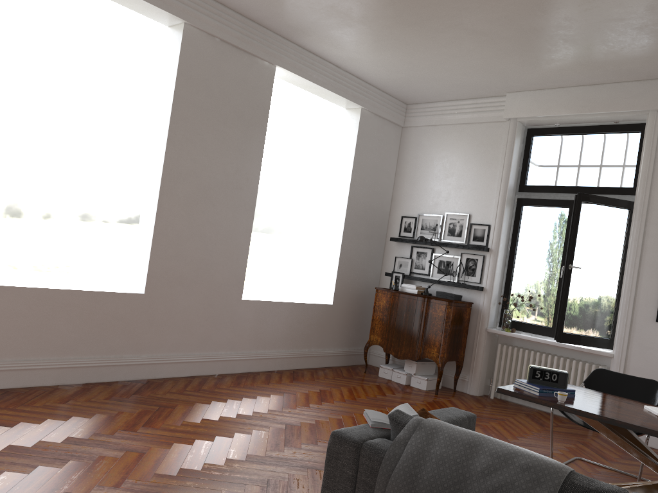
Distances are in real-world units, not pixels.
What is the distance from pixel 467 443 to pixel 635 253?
4.83 metres

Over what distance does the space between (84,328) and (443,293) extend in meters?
4.40

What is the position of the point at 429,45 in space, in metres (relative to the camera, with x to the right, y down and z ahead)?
(1.11, -2.36, 6.31)

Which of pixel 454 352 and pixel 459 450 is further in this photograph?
pixel 454 352

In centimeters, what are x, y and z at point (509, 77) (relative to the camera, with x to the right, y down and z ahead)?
(218, -220, 690)

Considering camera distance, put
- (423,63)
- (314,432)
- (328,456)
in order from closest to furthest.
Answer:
(328,456) < (314,432) < (423,63)

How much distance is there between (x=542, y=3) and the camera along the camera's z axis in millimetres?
5016

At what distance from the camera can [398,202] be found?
861 cm

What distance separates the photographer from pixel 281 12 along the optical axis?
6001mm

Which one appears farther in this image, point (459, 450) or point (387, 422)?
point (387, 422)

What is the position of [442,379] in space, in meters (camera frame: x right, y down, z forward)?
(1.52, 1.62, 7.62)

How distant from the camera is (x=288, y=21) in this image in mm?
6205

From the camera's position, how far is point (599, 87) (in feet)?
21.9

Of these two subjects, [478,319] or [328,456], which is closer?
[328,456]

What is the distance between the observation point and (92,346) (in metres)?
5.40

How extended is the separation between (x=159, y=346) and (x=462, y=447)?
13.6 feet

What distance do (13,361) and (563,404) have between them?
4.42 m

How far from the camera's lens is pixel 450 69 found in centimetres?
691

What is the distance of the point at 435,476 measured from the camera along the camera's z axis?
2459mm

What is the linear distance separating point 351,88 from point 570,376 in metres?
4.60

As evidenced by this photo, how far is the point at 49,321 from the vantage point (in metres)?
5.08

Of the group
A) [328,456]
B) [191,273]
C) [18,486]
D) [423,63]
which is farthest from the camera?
[423,63]

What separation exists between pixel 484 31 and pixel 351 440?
4.59m
